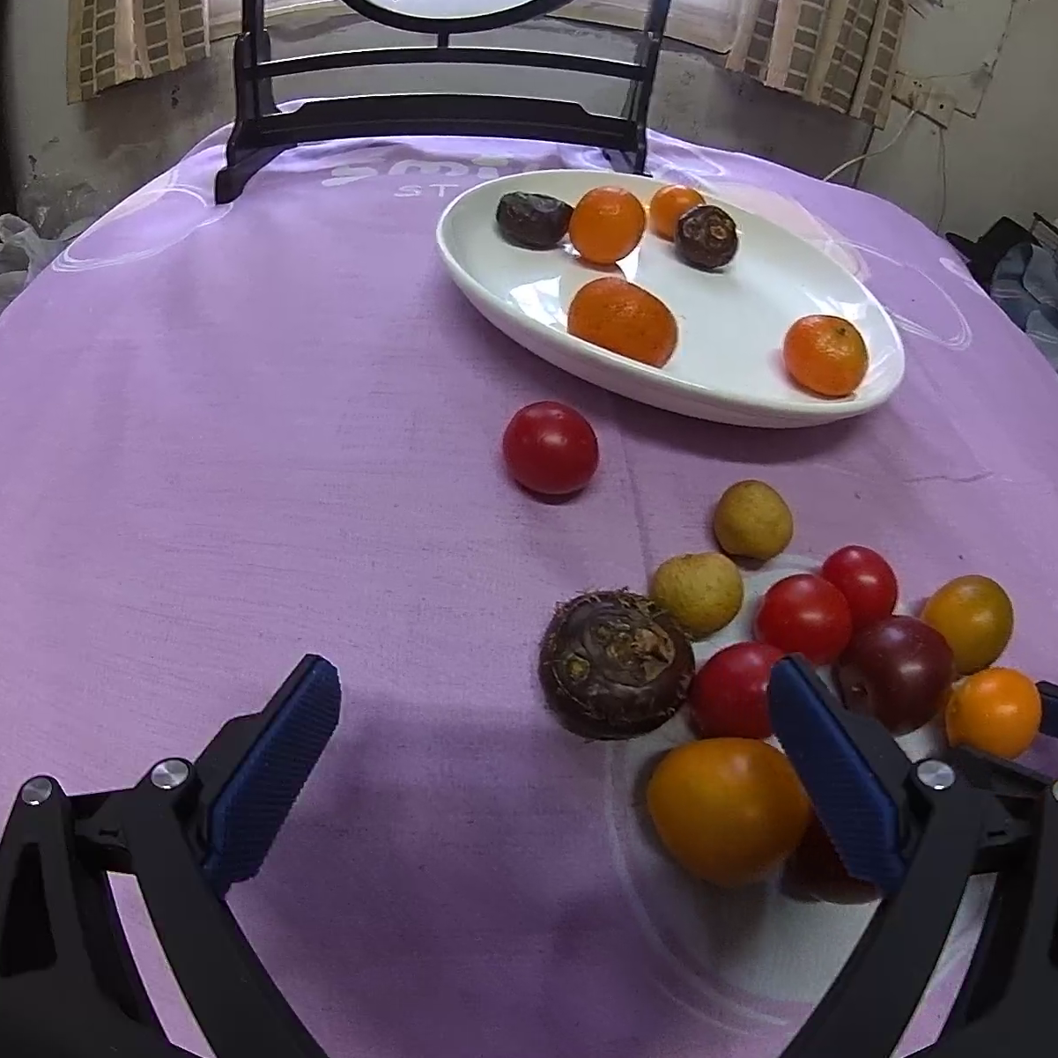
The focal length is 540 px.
The camera depth at the rough brown bulb is 5 inches.
